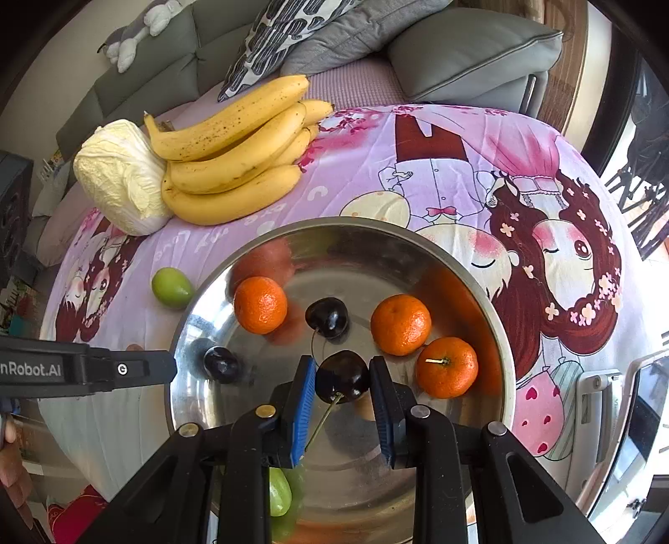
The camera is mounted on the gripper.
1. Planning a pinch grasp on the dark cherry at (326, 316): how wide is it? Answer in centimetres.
approx. 2.8 centimetres
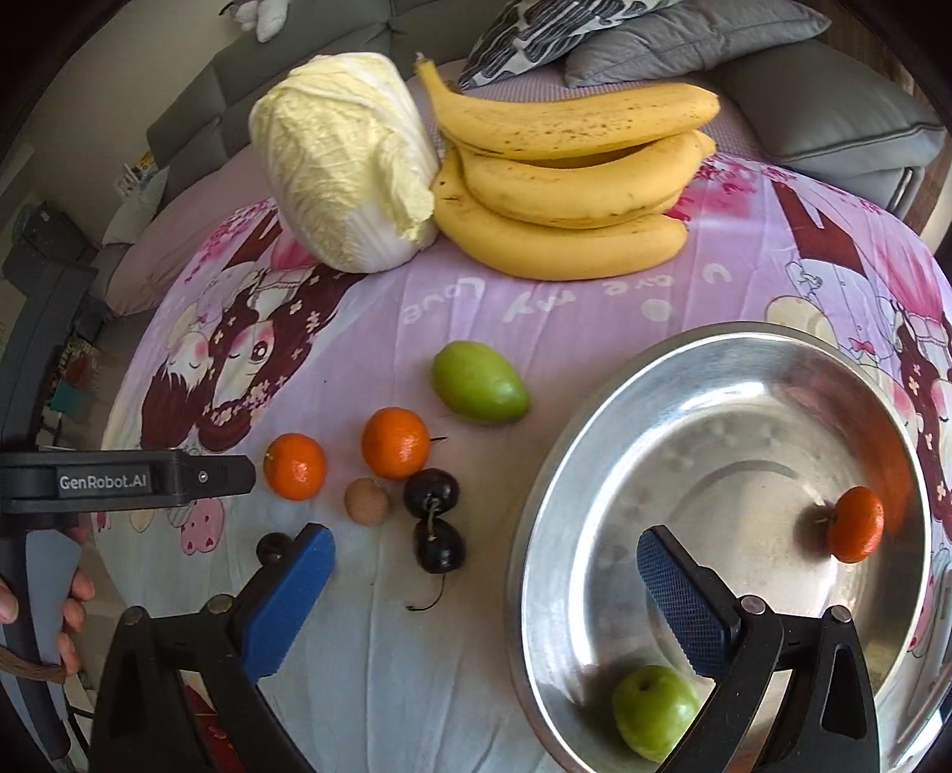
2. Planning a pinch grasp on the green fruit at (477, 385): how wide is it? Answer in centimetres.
approx. 3.6 centimetres
